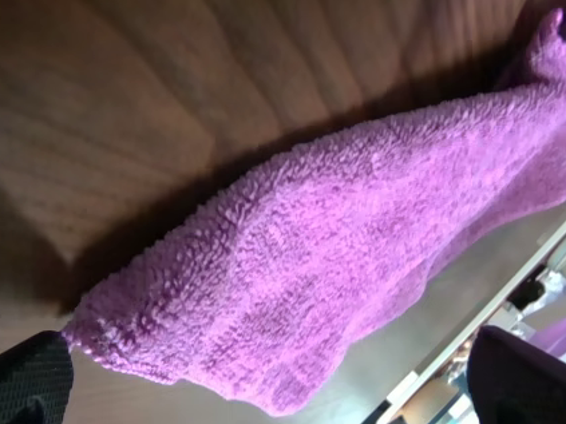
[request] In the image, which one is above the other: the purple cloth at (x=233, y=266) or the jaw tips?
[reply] the purple cloth at (x=233, y=266)
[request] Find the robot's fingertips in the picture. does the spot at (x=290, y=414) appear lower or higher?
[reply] lower
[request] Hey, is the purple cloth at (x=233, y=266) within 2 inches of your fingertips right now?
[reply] yes
